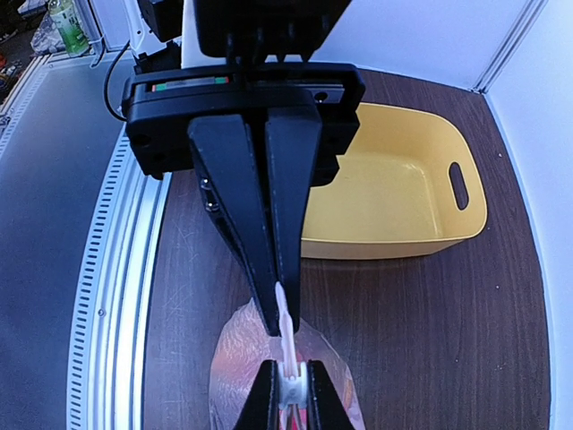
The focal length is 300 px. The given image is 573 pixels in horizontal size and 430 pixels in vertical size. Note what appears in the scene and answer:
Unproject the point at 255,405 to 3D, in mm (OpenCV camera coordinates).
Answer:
(-9, 48, 66)

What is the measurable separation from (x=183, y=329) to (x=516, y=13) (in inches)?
36.36

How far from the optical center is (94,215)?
430 mm

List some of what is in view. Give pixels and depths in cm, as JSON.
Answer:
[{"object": "zipper", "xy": [285, 345], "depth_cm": 8.9}]

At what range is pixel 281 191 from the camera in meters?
0.099

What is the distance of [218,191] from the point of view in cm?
9.5

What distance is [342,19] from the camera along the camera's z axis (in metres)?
0.559

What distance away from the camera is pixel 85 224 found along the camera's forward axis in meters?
0.422

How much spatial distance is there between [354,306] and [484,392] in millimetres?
279

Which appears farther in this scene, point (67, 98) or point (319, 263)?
point (67, 98)

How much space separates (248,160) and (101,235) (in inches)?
17.11

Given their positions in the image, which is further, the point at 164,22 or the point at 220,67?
the point at 164,22

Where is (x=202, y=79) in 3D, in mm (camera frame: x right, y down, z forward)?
(-33, -50, 103)

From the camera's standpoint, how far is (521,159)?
0.555m

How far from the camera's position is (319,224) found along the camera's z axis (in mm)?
454

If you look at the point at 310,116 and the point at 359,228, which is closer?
the point at 310,116

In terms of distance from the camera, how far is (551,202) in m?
0.463

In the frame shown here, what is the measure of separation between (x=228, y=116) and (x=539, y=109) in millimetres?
717
